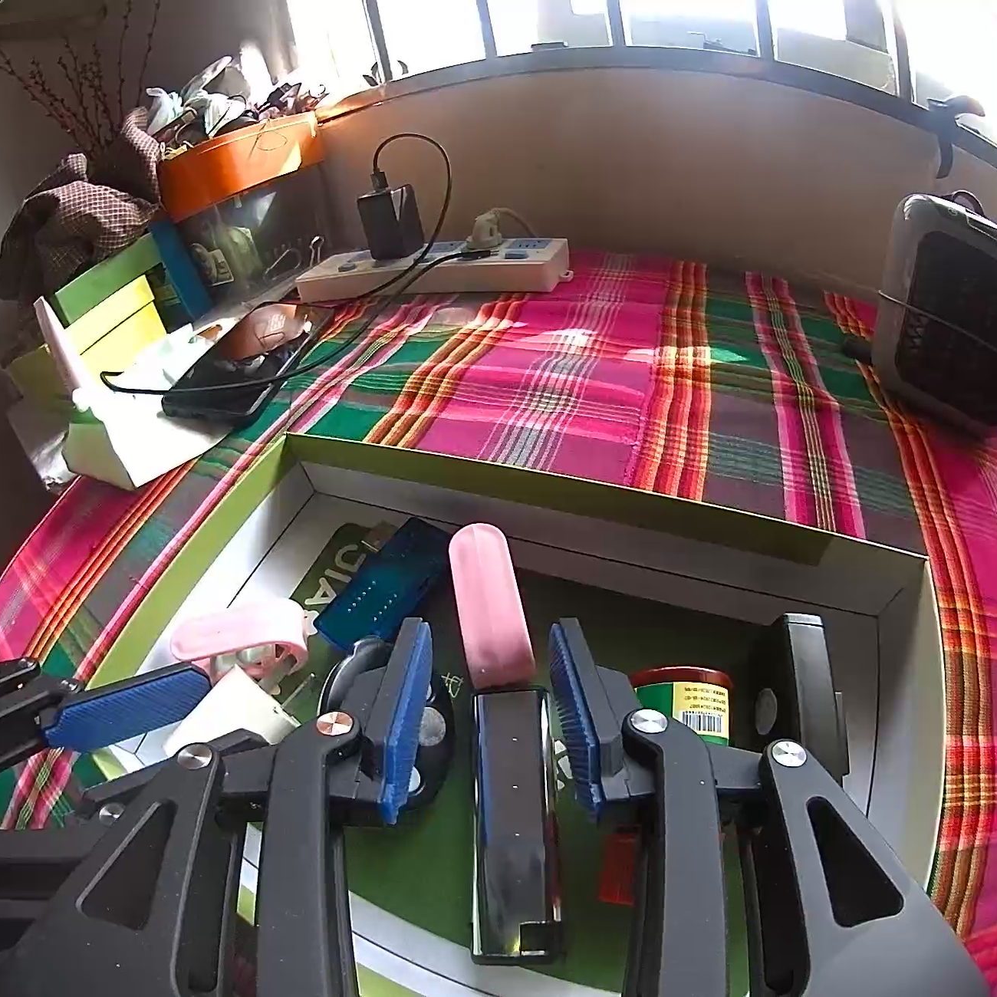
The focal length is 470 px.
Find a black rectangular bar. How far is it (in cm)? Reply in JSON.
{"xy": [514, 821], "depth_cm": 9.8}
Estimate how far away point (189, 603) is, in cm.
14.9
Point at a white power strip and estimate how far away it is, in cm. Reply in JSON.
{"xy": [514, 272], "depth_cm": 32.6}
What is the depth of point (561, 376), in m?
0.24
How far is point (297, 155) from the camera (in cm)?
41.0
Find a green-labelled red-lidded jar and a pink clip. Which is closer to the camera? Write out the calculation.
Green-labelled red-lidded jar: at (689, 701), depth: about 9.3 cm
Pink clip: at (491, 604), depth: about 12.7 cm
Compare the depths: 9.3 < 12.7
Answer: green-labelled red-lidded jar
